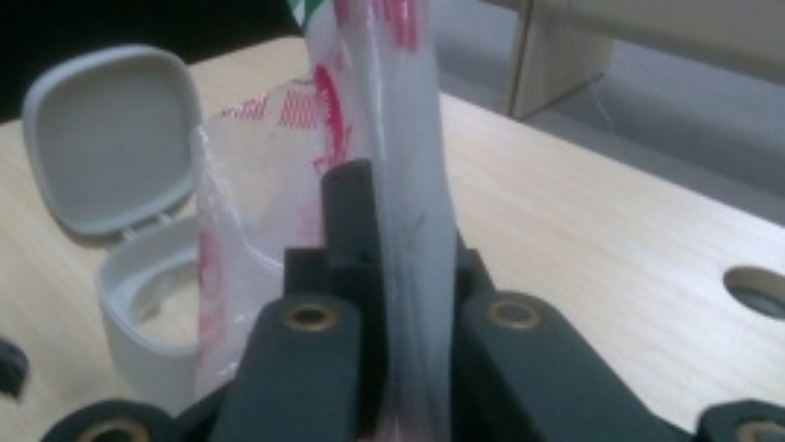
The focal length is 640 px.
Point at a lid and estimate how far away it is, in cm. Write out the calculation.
Position in the image: (112, 109)
Opposite edges: (31, 166), (197, 111)
Span in pixels = √((197 − 31)² + (166 − 111)²) = 175 px
Physical span ≈ 7.5 cm
Depth = focal length × physical span ÷ span in pixels = 640 × 7.5 ÷ 175 = 27.4 cm
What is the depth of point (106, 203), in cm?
27.3
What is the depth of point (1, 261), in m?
0.419
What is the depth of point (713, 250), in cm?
43.5
